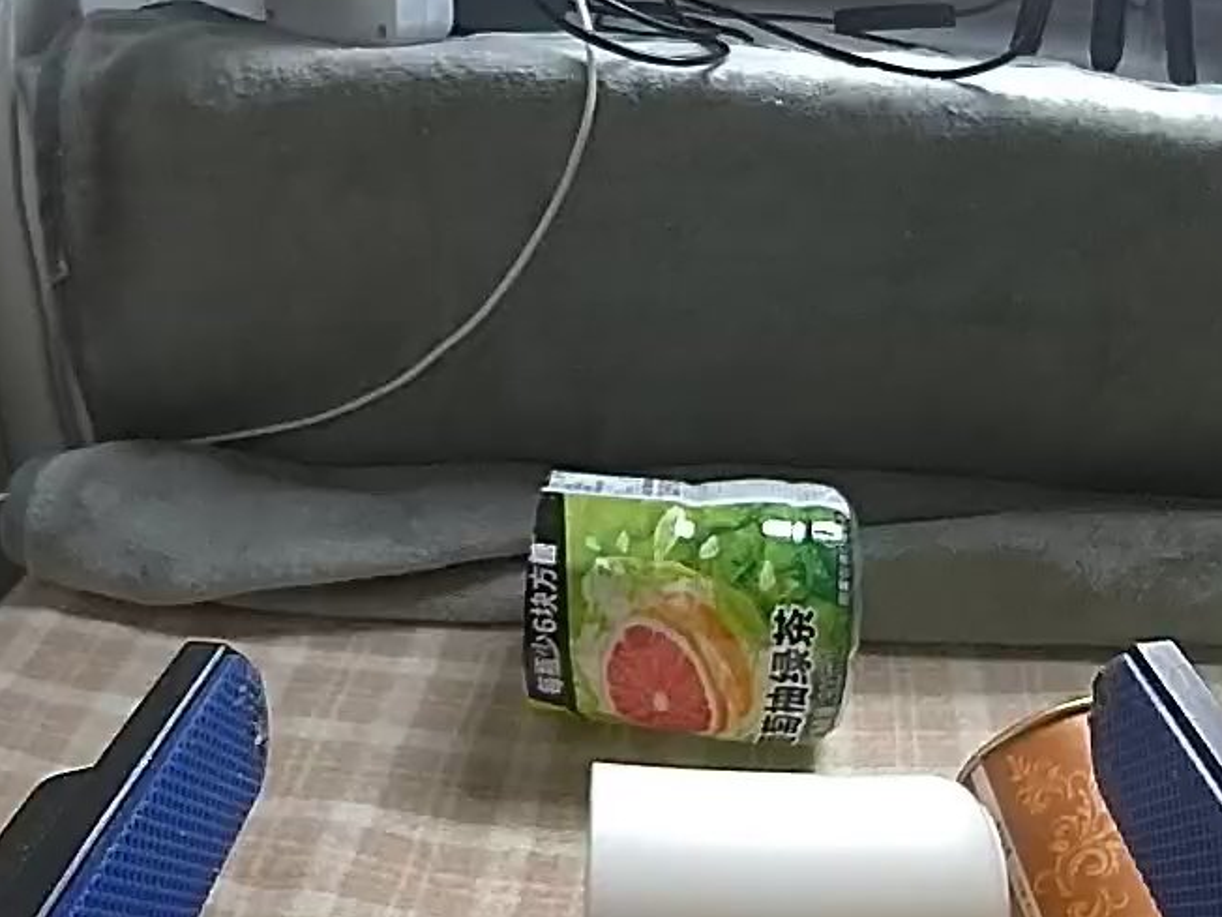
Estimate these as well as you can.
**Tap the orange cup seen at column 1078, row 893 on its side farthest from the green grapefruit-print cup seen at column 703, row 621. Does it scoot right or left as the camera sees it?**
Left

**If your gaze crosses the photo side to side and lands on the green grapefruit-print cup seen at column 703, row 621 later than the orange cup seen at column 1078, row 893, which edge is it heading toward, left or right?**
Left

